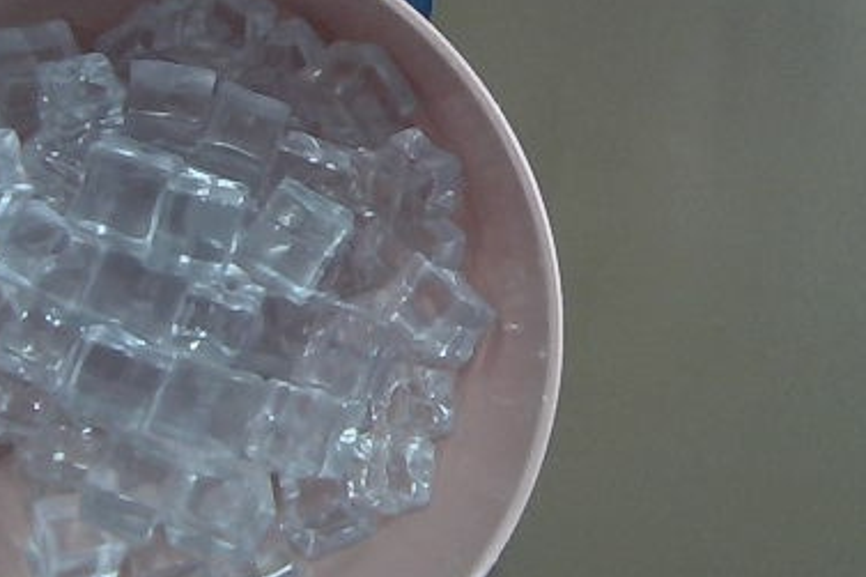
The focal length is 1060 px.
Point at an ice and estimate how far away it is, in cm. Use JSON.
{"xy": [76, 559], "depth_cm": 29.2}
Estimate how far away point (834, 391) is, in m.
0.352
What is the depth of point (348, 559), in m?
0.299
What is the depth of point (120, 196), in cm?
28.1
